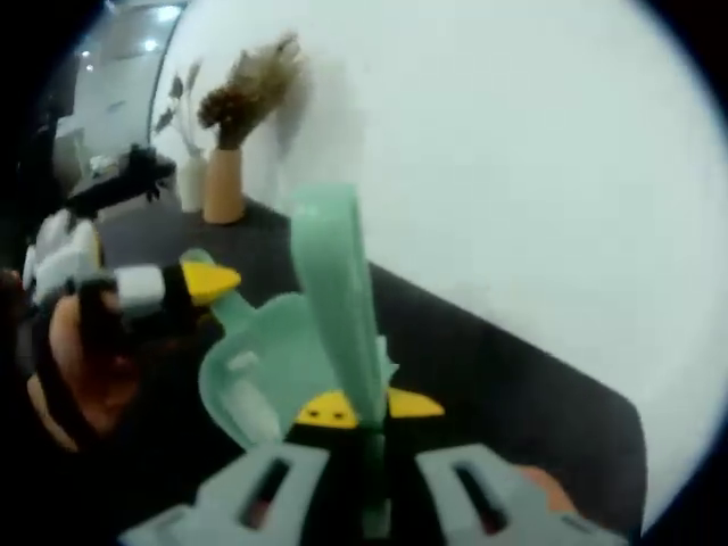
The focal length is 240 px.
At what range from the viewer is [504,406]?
19.9 cm

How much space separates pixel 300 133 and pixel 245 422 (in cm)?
44.4

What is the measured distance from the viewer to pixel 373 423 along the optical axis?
7.7 cm

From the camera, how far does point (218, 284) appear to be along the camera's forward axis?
14.0 cm

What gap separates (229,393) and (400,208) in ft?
1.007

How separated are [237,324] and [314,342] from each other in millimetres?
67

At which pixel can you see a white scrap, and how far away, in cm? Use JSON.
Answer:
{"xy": [241, 396], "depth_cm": 12.9}

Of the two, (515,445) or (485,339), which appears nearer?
(515,445)

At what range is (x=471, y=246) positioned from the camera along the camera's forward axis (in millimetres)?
302

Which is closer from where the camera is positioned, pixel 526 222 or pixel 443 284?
pixel 526 222

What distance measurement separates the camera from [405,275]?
1.224 ft

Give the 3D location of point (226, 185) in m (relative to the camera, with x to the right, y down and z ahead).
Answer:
(-0.258, -0.158, 0.344)

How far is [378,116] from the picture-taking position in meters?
0.295

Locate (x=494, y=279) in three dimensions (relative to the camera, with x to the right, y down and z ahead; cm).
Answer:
(16.7, 0.6, 30.1)

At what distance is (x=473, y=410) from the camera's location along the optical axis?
0.194 metres

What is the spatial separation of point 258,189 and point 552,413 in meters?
0.680

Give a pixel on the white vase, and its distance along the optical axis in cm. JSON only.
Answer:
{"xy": [190, 182], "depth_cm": 36.2}

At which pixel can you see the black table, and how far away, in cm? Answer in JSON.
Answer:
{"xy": [489, 364], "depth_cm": 25.1}

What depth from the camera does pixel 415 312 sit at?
307 mm

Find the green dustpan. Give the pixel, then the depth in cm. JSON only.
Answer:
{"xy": [273, 357], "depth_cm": 16.3}

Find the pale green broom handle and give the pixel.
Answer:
[337,290]

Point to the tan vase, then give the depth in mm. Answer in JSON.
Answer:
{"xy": [225, 188], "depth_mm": 345}

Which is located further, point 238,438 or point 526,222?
point 526,222
